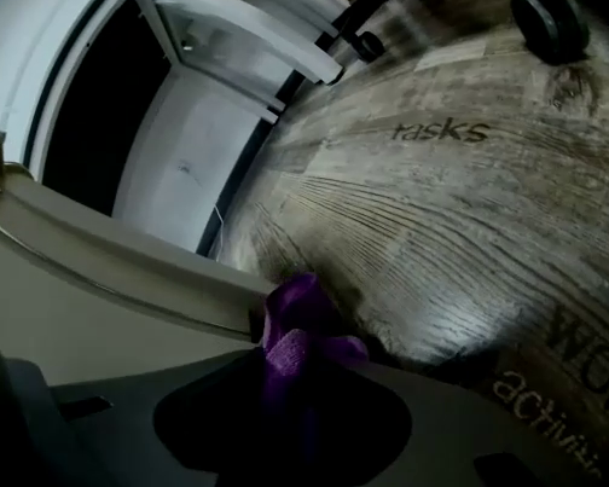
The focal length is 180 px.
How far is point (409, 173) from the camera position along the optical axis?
149 millimetres

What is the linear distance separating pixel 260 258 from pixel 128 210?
120.9cm

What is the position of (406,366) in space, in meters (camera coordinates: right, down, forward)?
(0.063, 0.072, 0.089)

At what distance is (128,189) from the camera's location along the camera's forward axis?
2.766 feet

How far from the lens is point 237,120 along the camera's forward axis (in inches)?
39.02

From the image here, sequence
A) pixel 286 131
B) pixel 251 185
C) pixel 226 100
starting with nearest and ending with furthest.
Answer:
pixel 286 131 → pixel 251 185 → pixel 226 100

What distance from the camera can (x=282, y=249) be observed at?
0.29m

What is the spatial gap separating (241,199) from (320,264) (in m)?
0.79

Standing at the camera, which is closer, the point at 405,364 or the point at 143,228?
the point at 405,364

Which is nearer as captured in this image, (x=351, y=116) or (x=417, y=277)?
(x=417, y=277)

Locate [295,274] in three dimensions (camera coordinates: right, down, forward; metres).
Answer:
(-0.011, 0.039, 0.227)

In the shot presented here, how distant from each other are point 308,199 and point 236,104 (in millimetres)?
1117

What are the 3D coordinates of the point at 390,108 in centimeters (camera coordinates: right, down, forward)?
(11.4, -17.5, 20.3)

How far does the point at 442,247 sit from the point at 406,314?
49mm

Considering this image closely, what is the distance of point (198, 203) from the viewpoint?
1.09m

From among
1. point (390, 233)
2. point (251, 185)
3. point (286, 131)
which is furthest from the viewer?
point (251, 185)

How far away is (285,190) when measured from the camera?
1.266ft

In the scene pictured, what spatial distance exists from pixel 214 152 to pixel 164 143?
1.033ft

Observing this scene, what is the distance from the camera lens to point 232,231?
717 millimetres

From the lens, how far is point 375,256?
145mm

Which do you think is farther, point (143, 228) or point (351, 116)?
point (143, 228)

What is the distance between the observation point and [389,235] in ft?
0.47

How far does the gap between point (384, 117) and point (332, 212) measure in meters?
0.14
